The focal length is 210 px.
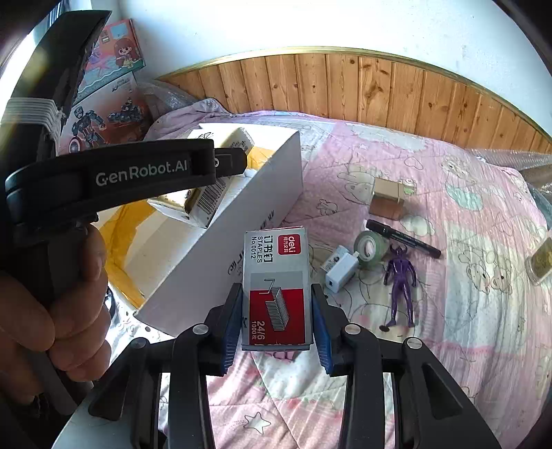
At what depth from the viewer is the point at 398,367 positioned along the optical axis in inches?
2.41

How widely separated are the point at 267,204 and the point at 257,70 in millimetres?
539

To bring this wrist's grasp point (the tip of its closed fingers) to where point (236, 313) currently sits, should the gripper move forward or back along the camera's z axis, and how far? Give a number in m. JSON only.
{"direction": "back", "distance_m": 0.030}

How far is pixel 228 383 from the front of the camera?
197mm

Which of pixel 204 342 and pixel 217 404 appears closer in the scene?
pixel 204 342

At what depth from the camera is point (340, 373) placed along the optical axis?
0.07m

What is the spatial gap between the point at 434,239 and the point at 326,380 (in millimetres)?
266

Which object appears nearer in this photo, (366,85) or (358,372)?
(358,372)

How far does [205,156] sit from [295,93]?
629 mm

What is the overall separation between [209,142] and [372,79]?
593mm

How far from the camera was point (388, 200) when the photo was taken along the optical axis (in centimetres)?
28.8

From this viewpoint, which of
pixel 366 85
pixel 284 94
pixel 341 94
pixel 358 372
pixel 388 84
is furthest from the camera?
pixel 284 94

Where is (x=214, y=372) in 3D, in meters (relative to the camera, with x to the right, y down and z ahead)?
(-0.023, 0.051, 0.064)

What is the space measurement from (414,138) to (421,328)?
1.691 ft

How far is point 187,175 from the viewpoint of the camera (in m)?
0.07

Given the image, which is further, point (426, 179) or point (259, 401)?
point (426, 179)

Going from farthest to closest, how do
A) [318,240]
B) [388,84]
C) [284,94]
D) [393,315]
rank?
[284,94] > [388,84] > [318,240] > [393,315]

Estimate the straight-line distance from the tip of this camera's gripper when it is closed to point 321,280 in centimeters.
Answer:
15.4

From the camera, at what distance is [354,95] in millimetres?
485

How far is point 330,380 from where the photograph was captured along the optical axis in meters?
0.19

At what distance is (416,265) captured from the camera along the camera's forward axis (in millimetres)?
256

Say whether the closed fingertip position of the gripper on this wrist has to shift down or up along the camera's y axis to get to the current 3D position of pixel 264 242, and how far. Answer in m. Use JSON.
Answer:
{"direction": "up", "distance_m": 0.031}

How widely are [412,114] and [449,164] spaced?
183 millimetres

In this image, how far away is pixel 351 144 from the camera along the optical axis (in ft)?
1.52

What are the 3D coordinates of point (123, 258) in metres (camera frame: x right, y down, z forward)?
(-0.278, 0.044, 0.315)

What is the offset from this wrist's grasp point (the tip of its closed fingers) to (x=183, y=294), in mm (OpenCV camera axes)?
(-89, 20, 54)

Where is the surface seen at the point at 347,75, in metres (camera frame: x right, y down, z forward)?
(0.199, -0.441, 0.442)
